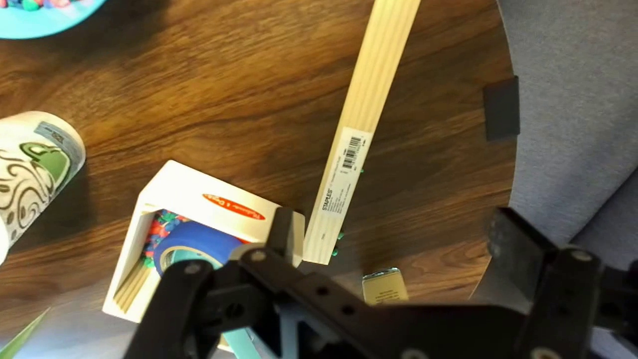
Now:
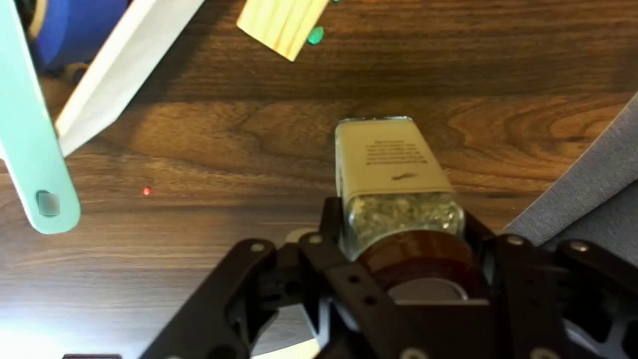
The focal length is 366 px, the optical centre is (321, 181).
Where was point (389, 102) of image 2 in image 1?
[378, 266]
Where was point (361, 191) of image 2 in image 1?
hidden
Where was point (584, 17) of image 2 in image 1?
[456, 213]
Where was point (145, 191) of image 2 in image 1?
hidden
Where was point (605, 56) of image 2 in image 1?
[475, 223]
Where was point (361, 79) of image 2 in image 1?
[361, 261]
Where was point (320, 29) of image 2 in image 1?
[336, 250]
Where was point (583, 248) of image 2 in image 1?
on the gripper
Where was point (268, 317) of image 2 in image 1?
on the gripper
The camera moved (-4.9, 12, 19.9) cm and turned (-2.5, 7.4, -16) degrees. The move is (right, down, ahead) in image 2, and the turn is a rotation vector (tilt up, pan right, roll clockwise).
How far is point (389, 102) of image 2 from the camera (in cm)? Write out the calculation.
In image 1: (378, 266)
Lens distortion: small
Without the rotation = (378, 266) rotated by (2.5, -7.4, 16) degrees = (308, 255)
Parallax in y = 255 - 102 = 153 px
Pixels from centre = 255 - 181 = 74 px
Depth = (focal length × move down - pixels from centre × move ahead) / parallax = (366 × 12 - 74 × 19.9) / 153 = (4392 - 1472.6) / 153 = 2919.4 / 153 = 19.1 cm
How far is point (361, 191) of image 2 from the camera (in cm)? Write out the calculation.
In image 1: hidden, so can't triangulate
Depth by eye ≈ 14.2 cm
